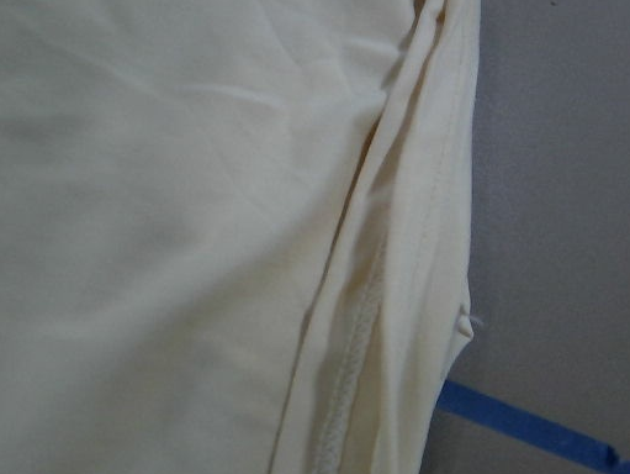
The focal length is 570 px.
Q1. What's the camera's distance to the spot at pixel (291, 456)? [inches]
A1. 6.6 inches

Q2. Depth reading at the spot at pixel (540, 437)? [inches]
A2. 7.9 inches

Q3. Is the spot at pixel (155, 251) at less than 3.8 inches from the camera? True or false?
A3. false

